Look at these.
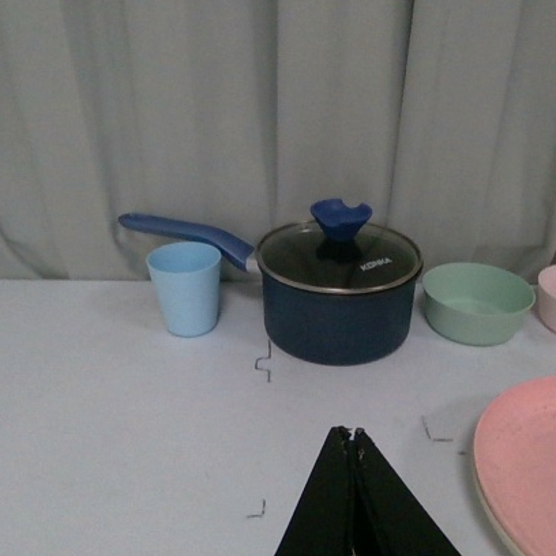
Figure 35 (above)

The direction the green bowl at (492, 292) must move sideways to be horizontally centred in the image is left.
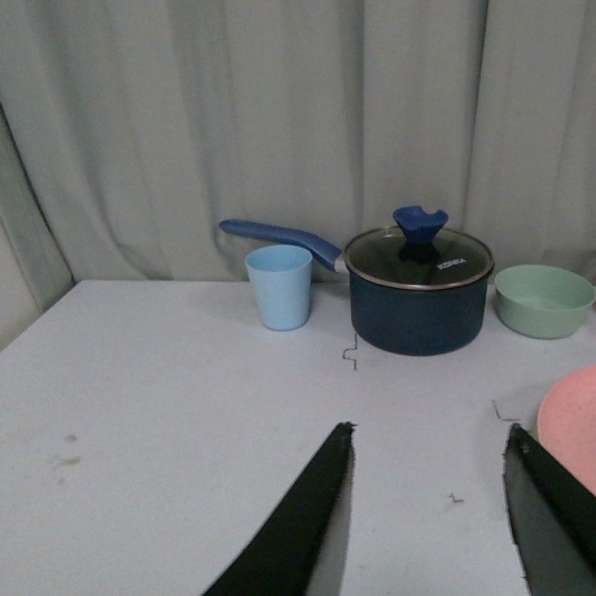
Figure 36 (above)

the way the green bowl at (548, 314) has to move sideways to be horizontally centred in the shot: left.
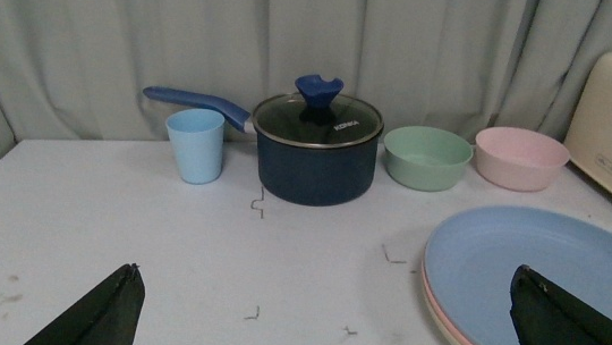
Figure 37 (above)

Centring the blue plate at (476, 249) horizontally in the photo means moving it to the left.
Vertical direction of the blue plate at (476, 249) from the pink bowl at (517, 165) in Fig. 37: down
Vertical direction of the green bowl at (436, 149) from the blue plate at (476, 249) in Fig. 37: up
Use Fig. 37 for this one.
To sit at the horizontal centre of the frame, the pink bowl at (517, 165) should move left.
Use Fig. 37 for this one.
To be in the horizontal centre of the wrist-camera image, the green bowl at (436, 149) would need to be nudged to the left.
